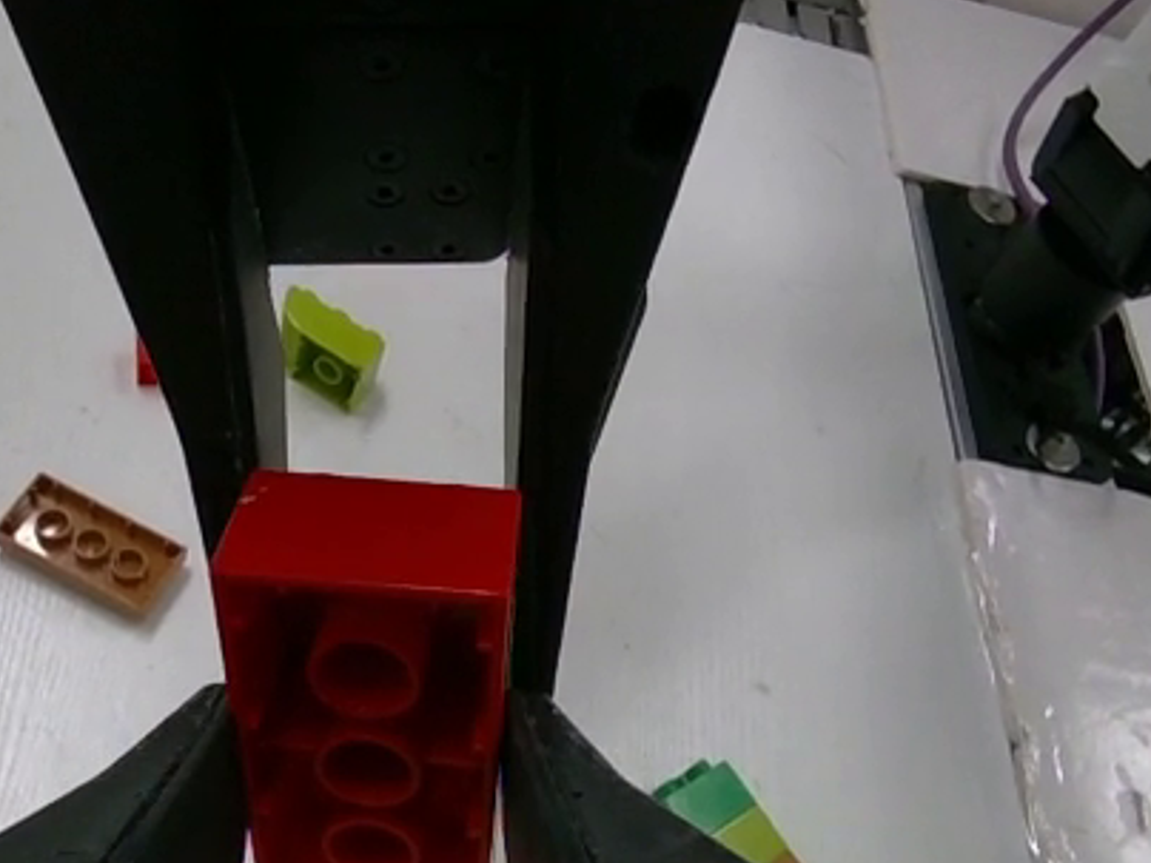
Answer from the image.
**The orange plate @ (95, 548) would vanish from the frame earliest under a pan in which direction, right or left?**
Right.

**If the robot was trying to centre the orange plate @ (95, 548), did its aim overshoot to the right?**
Yes.

**Which way should the camera pan to bring the red lego @ (366, 590) to the centre of the view, left or right?**
Left.

**Would cropping away the right half of the photo leave the red lego @ (366, 590) in it?**
Yes.

